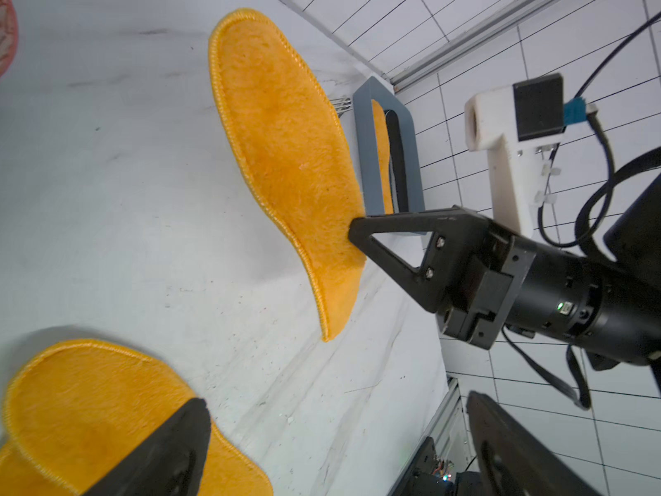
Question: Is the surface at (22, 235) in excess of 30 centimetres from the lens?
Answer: no

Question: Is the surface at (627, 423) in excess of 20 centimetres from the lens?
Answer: yes

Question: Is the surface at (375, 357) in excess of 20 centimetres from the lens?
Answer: yes

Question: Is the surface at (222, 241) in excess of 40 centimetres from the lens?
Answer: no

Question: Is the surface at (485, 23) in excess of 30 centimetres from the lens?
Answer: yes

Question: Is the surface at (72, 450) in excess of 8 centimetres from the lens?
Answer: yes

